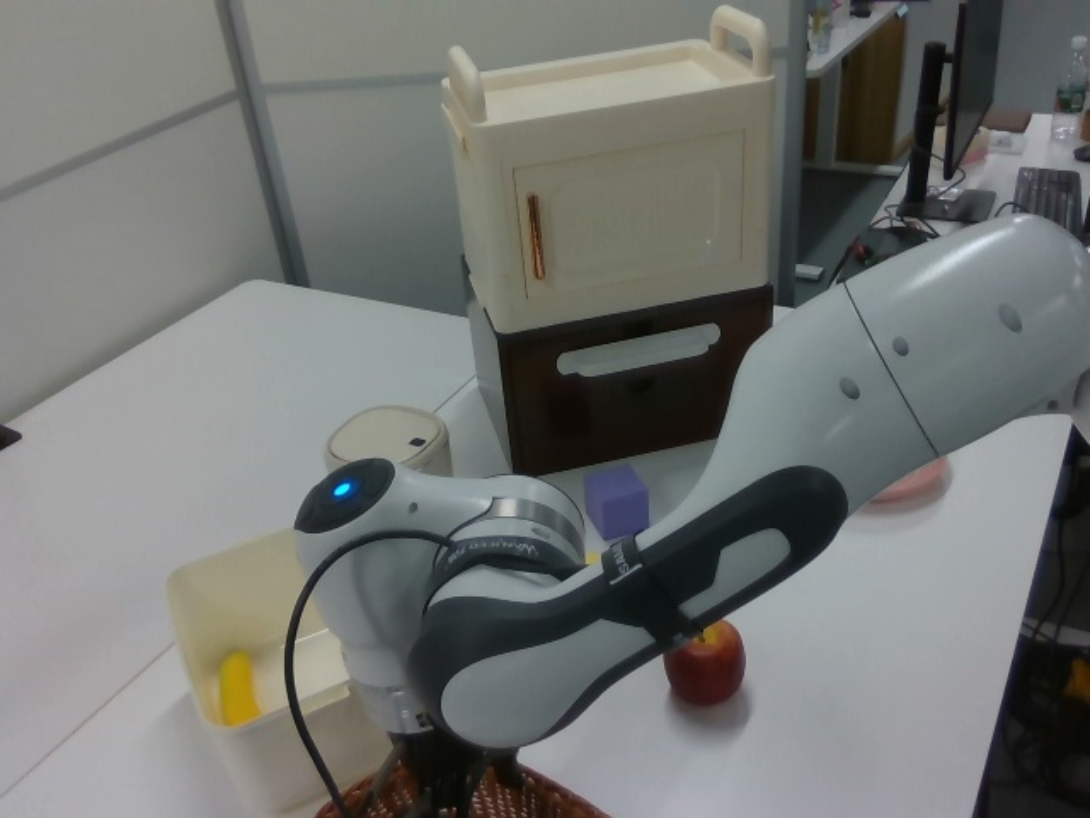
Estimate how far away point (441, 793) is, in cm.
73.5
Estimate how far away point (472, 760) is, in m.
0.726
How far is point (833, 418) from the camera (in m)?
0.531
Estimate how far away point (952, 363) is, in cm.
51.7
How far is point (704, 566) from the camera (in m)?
0.531
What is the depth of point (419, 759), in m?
0.717
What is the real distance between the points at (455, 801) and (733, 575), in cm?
33.5
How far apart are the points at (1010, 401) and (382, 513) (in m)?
0.350
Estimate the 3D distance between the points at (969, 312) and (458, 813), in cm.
49.4
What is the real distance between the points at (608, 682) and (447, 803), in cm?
24.6
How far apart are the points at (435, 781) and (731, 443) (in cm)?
34.9
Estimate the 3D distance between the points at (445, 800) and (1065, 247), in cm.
53.5
